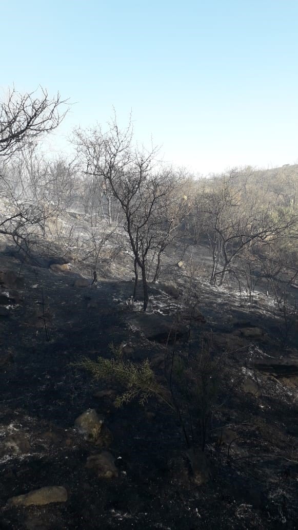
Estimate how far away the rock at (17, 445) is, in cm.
295.1
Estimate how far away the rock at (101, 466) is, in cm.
280.5
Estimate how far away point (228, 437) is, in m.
3.43
